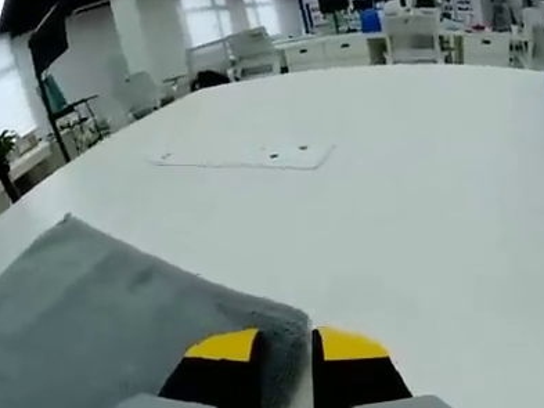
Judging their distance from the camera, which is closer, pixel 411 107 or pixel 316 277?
pixel 316 277

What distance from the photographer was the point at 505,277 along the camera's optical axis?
4.83 inches

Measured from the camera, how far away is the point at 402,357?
11.1 cm

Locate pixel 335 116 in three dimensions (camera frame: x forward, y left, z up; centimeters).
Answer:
(40.3, -9.1, 12.5)

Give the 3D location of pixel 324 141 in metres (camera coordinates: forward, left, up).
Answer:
(0.334, -0.061, 0.073)

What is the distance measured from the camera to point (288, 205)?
0.786 ft

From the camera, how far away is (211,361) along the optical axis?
0.079m

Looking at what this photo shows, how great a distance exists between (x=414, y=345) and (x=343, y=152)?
21.9 centimetres

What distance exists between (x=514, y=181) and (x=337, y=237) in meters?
0.163

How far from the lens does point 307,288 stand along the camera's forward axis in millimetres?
163

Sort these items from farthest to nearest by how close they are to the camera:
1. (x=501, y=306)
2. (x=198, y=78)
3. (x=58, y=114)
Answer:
(x=198, y=78), (x=58, y=114), (x=501, y=306)

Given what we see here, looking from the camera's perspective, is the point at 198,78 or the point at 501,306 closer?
the point at 501,306

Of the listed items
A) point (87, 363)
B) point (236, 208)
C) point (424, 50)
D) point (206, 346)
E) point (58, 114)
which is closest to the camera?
point (206, 346)

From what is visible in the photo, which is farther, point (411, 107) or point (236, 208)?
point (411, 107)

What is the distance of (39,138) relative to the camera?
241.6cm

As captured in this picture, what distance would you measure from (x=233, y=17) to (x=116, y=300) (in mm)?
6654

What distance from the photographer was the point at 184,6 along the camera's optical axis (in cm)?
449.2

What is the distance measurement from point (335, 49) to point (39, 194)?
245.0 centimetres

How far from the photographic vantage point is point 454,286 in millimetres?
132

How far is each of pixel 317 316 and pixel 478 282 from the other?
92 mm

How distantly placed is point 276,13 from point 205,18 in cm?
188.3

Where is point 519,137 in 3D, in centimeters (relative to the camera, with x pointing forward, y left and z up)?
(23.6, -27.7, 7.4)

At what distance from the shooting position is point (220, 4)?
5070 mm
